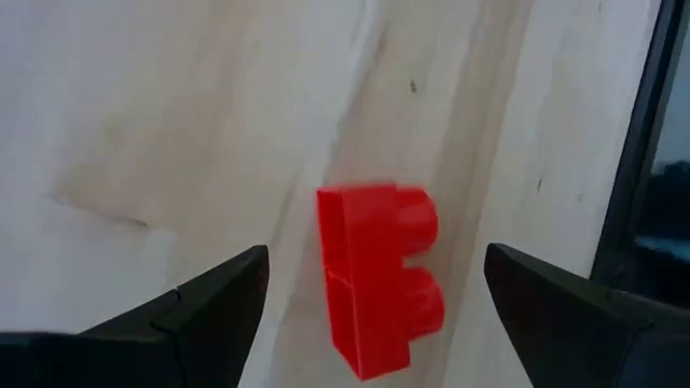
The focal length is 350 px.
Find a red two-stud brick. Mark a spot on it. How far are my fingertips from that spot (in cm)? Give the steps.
Where the fingertips would meet: at (380, 258), depth ≈ 11.0 cm
Red two-stud brick: at (378, 275), depth ≈ 11.1 cm
Forward = object depth - fingertip depth = 11.1 - 11.0 = 0.1 cm
Right of the fingertips ≈ 0.0 cm
Down from the fingertips ≈ 0.6 cm
Distance = sqrt(forward^2 + right^2 + down^2) = sqrt(0.1^2 + 0.0^2 + 0.6^2) = 0.6 cm
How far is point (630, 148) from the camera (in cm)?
17.4
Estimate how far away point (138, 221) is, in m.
0.124
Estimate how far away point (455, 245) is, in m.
0.153
